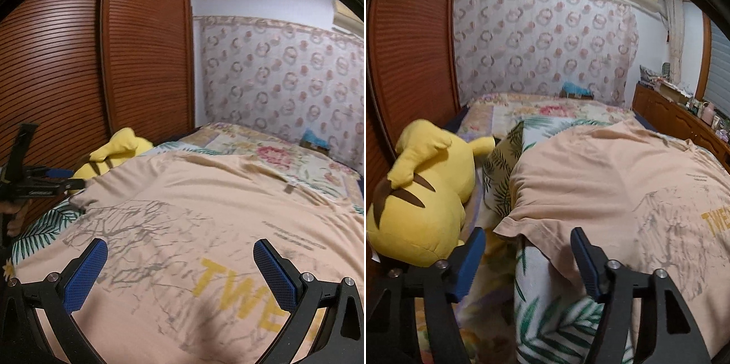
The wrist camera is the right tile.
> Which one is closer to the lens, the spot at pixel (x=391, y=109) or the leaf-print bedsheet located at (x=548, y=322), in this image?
the leaf-print bedsheet located at (x=548, y=322)
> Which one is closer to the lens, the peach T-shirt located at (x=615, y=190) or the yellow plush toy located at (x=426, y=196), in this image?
the peach T-shirt
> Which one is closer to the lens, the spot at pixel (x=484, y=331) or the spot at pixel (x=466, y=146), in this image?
the spot at pixel (x=484, y=331)
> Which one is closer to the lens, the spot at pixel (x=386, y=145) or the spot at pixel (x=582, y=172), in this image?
the spot at pixel (x=582, y=172)
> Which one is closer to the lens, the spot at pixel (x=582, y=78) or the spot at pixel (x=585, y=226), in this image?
the spot at pixel (x=585, y=226)
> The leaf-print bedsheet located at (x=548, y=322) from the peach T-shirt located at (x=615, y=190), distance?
156 millimeters
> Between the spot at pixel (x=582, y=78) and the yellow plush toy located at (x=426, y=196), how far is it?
2150 millimeters
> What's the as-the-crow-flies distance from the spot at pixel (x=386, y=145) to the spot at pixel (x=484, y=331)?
627 millimeters
